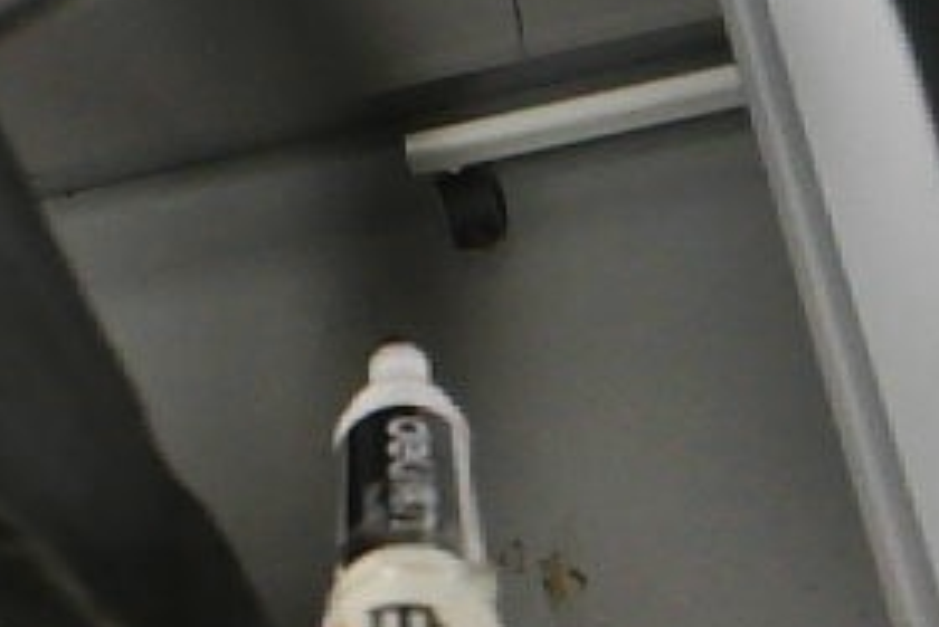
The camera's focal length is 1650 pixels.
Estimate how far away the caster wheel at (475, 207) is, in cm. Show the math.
Physical size ≈ 6.8 cm
Opposite edges: (466, 169), (486, 251)
Size in pixels = √((486 - 466)² + (251 - 169)²) = 84 px
Distance from the camera = focal length × physical size / size in pixels = 1650 × 6.8 / 84 = 133.6 cm
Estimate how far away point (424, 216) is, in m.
1.348
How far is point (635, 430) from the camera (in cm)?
123.8
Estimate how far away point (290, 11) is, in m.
1.157
